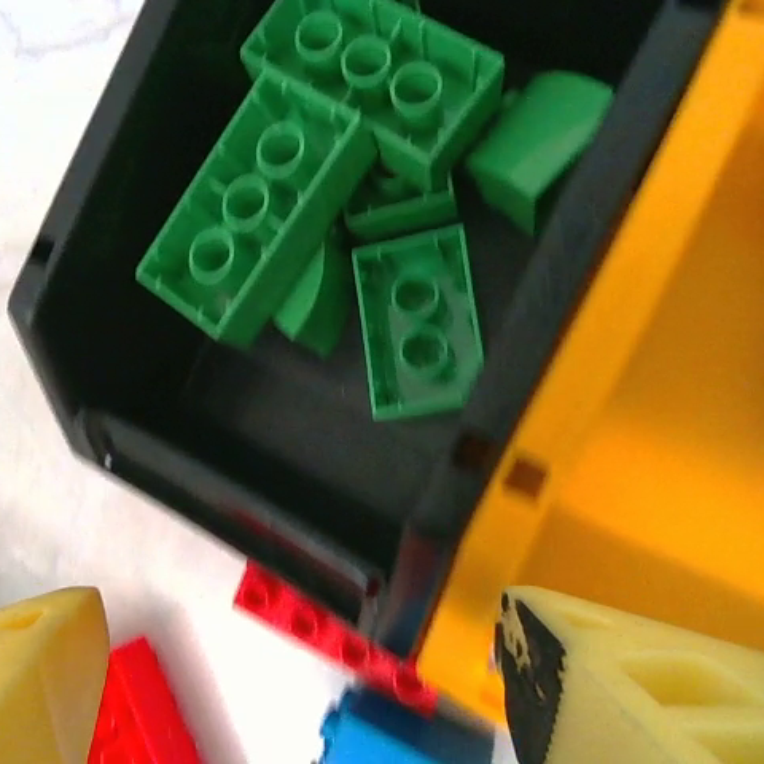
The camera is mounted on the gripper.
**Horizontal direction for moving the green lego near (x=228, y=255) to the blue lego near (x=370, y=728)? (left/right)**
right

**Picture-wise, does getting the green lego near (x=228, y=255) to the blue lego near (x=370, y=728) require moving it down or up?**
down

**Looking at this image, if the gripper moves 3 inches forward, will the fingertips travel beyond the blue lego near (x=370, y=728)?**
yep

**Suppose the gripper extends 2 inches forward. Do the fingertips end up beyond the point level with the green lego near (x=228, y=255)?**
nope

